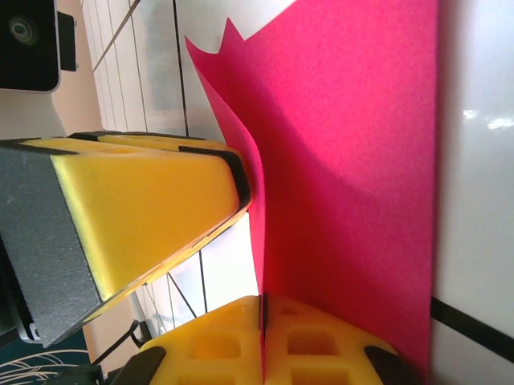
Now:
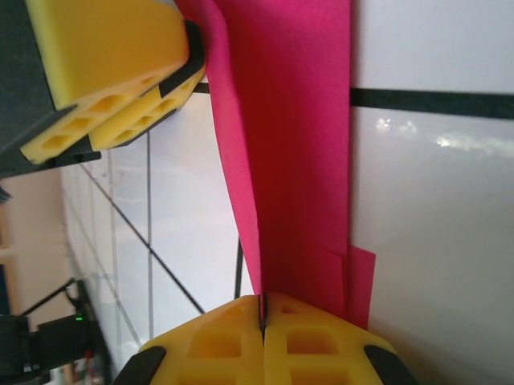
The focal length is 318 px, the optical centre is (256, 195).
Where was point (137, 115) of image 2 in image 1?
[183, 258]
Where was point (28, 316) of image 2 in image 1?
[100, 364]
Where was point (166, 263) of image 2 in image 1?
hidden
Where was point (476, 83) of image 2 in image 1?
out of view
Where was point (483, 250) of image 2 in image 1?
out of view
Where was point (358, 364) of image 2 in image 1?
on the gripper
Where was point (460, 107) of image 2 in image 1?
out of view
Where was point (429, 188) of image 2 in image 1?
out of view
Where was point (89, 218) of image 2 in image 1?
hidden
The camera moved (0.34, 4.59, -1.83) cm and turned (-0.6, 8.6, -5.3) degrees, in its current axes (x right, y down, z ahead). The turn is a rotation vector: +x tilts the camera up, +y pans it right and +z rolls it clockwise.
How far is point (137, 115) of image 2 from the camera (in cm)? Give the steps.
Match in image 1: (183, 258)
Lens distortion: small
Without the rotation = (183, 258) rotated by (0.6, -8.6, 5.3) degrees = (125, 248)
Parallax in y = 248 - 115 = 133 px
Pixels from centre = 248 - 195 = 53 px
Depth = (focal length * move down - pixels from centre * move ahead) / parallax = (318 * 4.59 - 53 * (-1.83)) / 133 = (1459.62 - (-96.99)) / 133 = 1556.61 / 133 = 11.7 cm
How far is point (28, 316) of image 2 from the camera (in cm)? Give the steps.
Match in image 1: (100, 364)
Lens distortion: small
Without the rotation = (100, 364) rotated by (0.6, -8.6, 5.3) degrees = (20, 357)
Parallax in y = 357 - 316 = 41 px
Pixels from centre = 357 - 195 = 162 px
Depth = (focal length * move down - pixels from centre * move ahead) / parallax = (318 * 4.59 - 162 * (-1.83)) / 41 = (1459.62 - (-296.46)) / 41 = 1756.08 / 41 = 42.8 cm
